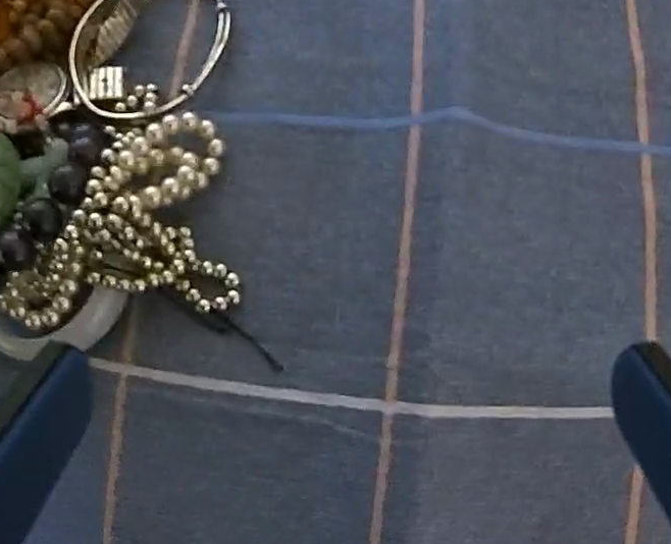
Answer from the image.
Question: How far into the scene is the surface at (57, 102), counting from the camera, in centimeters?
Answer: 20.5 cm

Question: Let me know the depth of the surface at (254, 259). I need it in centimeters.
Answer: 20.2 cm

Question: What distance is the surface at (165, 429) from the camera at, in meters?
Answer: 0.195 m

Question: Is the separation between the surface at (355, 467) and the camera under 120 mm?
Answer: no

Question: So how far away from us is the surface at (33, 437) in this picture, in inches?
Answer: 3.4 in

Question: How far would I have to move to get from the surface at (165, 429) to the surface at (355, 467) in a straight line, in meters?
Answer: 0.062 m

